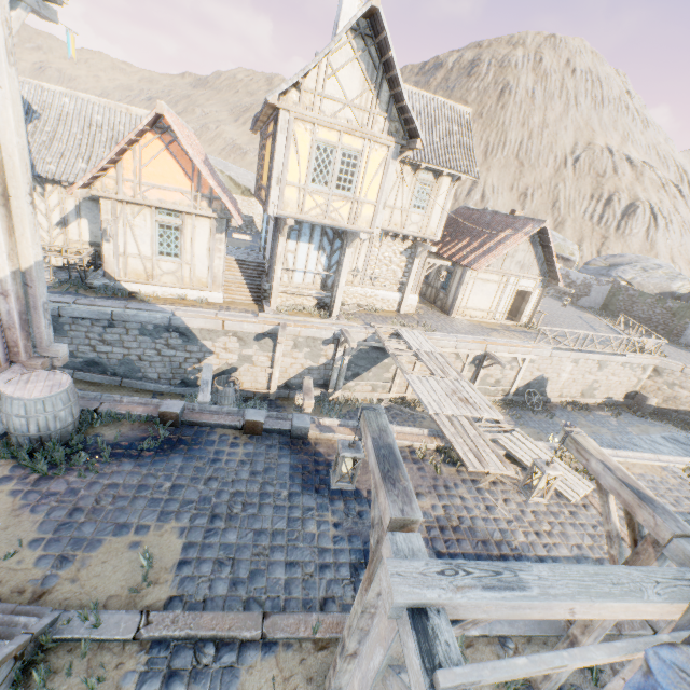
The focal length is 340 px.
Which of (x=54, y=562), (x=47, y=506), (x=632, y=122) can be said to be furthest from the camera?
(x=632, y=122)

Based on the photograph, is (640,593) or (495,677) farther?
(640,593)

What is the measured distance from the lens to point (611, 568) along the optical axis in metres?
2.55

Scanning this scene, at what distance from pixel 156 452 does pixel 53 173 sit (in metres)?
12.5

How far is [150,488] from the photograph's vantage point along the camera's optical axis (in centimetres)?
577

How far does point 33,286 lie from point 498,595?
8.47m

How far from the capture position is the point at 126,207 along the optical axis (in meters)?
12.0

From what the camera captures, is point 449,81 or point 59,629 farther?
point 449,81

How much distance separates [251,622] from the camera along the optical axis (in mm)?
4316

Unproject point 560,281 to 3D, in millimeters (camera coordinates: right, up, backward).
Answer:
(12391, 3633, -19875)

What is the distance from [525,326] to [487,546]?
59.7 ft

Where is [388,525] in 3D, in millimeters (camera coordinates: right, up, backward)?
(336, -1388, -2652)

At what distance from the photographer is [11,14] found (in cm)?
521

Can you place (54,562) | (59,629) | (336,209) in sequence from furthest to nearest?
(336,209) > (54,562) > (59,629)

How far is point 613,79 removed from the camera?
77688 millimetres

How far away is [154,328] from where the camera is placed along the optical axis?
12.2 m

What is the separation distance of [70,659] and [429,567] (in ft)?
14.0

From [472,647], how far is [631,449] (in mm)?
17792

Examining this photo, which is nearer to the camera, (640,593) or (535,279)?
(640,593)

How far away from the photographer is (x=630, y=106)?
2936 inches

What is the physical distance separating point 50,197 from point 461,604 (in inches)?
702

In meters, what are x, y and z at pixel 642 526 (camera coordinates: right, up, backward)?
(3.05, -1.87, -3.54)

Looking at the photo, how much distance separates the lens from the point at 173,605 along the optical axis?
171 inches
